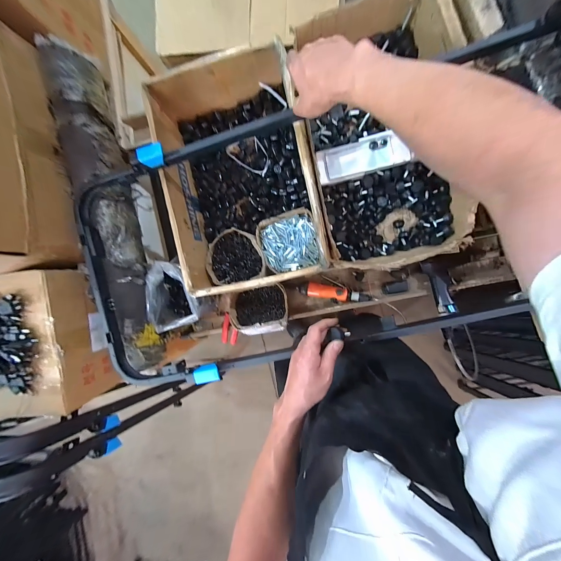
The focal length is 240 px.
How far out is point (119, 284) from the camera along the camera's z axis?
60.2cm

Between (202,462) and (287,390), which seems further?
(202,462)

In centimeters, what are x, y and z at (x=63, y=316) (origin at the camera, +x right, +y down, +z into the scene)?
(-50.4, 8.5, 56.1)

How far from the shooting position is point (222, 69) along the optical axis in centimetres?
56.1

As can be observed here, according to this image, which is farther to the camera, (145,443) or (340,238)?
(145,443)

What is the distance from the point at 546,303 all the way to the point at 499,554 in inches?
6.56

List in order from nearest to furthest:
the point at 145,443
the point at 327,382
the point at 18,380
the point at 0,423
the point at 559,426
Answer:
the point at 559,426 → the point at 327,382 → the point at 18,380 → the point at 0,423 → the point at 145,443

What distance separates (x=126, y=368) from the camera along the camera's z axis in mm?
587

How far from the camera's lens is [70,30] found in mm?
635

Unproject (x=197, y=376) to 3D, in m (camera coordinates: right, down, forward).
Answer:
(-0.173, 0.199, 0.502)

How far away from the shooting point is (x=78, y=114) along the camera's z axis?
1.912 ft

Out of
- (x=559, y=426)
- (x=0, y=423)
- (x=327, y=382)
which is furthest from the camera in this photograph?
(x=0, y=423)

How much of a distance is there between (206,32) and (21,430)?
2.001m

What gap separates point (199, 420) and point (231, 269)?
1.377 meters

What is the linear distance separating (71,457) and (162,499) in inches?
58.41

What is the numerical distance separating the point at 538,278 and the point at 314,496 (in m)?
0.328

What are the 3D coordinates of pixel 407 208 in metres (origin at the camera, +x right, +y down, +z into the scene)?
(0.335, -0.191, 0.638)

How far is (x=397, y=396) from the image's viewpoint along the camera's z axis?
36.9cm

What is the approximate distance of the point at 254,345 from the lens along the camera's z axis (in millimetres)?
1391

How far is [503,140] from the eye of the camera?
0.708 ft

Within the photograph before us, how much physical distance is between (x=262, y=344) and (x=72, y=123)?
118.3 centimetres

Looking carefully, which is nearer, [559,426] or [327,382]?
[559,426]

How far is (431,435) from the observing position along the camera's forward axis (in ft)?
0.855
